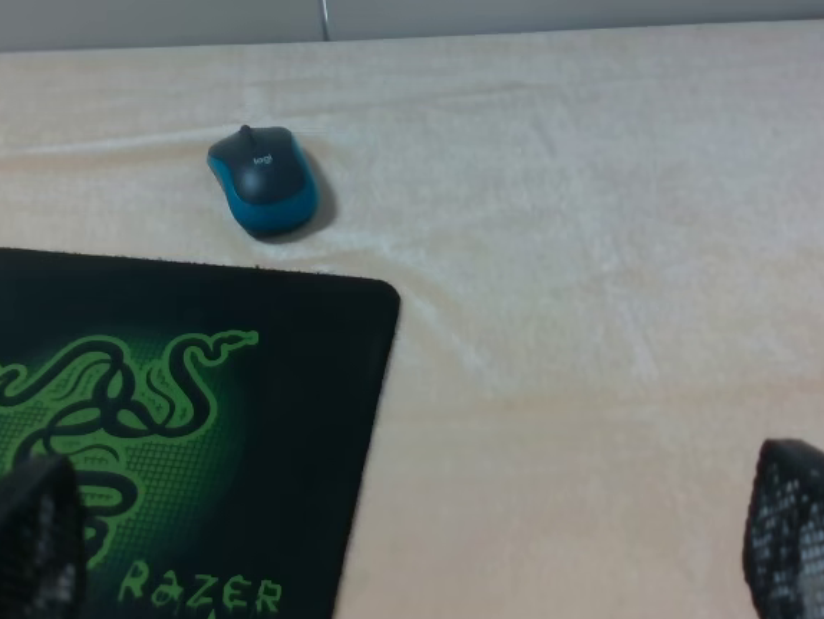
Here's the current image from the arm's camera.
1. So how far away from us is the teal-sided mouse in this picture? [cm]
51 cm.
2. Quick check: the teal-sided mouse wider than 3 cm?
Yes.
